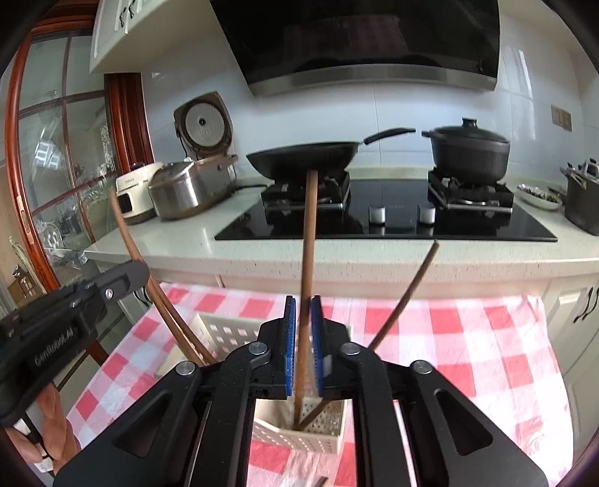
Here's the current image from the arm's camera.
(1) Which of the two, the point at (279, 55) or the point at (127, 132), is further from the camera?
Solution: point at (127, 132)
(2) Compute the depth of the point at (150, 154) in camera coordinates. Give it in millimetres.
Solution: 1031
(3) Check which of the point at (378, 84) and the point at (227, 103) is farther from the camera.
Solution: point at (227, 103)
(4) Does the point at (245, 262) appear deeper in the image than the point at (121, 320)? Return a boolean.
Solution: False
(5) What is the true 3D distance from the point at (227, 103) to the point at (121, 320), in millimetres?
Solution: 1471
(6) Can you estimate how far the point at (378, 84) is from the point at (127, 132), in millimetres?
Solution: 1298
